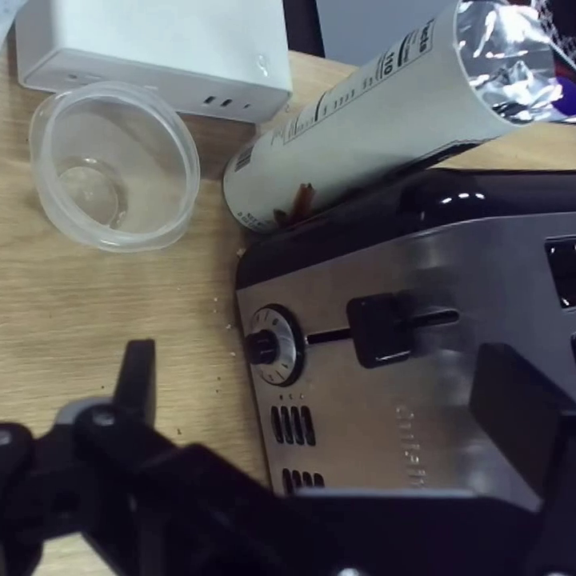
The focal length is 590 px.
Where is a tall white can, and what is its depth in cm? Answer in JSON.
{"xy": [460, 85], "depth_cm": 26.2}
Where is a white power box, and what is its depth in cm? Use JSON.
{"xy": [200, 50], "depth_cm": 36.6}
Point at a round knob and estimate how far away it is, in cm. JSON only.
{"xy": [261, 341], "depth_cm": 34.9}
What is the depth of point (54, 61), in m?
0.330
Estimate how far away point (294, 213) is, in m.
0.383
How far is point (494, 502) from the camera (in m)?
0.096
